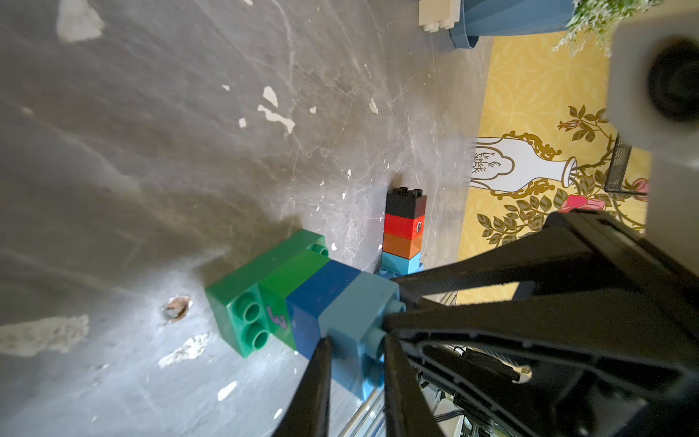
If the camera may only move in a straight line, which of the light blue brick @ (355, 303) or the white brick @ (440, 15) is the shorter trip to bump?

the light blue brick

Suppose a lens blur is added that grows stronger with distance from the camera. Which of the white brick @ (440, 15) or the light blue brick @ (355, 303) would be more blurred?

the white brick

